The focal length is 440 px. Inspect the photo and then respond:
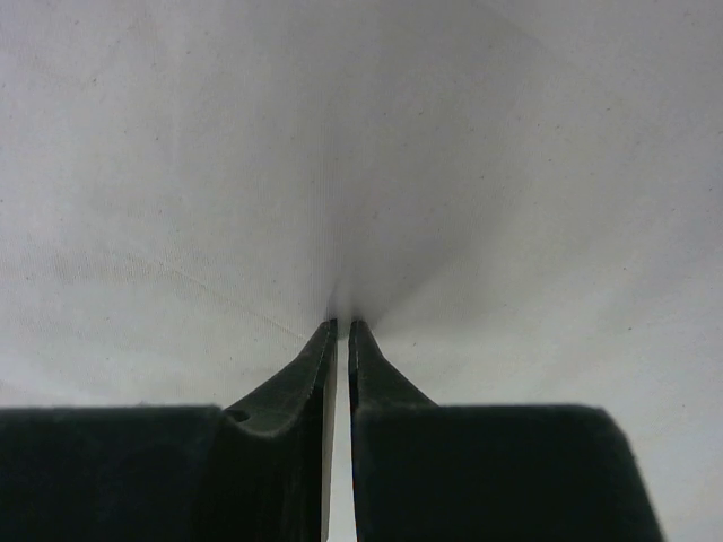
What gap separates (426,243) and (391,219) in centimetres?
1.3

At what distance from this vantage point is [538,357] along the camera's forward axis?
0.516ft

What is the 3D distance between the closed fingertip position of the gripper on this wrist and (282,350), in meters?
0.024

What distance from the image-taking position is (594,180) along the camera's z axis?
0.119 meters

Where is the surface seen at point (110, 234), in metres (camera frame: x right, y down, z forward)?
(-0.074, -0.012, 0.127)

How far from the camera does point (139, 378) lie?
0.531ft

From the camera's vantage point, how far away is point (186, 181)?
119mm

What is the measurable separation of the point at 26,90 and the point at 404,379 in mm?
112

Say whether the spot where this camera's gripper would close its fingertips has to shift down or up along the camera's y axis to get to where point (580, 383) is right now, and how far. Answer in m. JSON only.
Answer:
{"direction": "down", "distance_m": 0.022}

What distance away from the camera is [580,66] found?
0.103 meters

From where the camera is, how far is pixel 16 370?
0.523 feet

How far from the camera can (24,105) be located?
0.352 ft

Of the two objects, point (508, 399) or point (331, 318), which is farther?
point (508, 399)

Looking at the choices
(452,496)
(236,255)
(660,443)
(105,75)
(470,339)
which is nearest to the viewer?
(452,496)

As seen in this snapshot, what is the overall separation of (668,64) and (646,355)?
3.93 inches

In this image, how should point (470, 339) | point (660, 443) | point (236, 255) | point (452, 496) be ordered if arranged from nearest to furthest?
point (452, 496) → point (236, 255) → point (470, 339) → point (660, 443)

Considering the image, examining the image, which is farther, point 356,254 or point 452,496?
point 356,254

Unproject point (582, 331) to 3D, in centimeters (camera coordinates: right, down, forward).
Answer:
(7.4, 2.0, 15.0)

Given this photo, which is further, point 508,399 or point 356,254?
point 508,399

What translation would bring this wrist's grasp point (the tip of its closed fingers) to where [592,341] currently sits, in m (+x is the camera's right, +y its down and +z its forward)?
(0.085, 0.004, 0.004)

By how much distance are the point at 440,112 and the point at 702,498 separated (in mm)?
235

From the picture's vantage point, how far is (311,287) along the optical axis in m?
0.139

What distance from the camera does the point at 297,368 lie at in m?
0.100

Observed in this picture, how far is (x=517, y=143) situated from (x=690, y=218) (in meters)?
0.059

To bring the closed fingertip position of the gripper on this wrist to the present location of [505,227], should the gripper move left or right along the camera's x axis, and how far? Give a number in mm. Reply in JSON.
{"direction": "right", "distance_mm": 46}

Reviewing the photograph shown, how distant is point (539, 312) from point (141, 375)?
14.2cm

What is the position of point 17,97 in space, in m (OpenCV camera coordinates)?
(-0.084, -0.043, 0.106)
